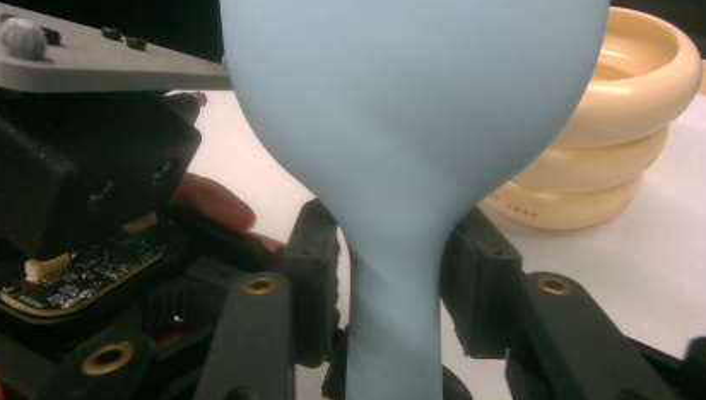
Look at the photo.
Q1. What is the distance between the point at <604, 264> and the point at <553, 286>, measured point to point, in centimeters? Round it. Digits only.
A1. 18

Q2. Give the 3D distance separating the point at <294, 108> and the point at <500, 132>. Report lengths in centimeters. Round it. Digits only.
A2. 4

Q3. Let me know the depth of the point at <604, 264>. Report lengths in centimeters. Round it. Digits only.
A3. 21

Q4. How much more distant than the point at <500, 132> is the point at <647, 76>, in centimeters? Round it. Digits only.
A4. 9

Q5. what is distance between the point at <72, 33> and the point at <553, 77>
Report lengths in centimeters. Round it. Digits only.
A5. 10

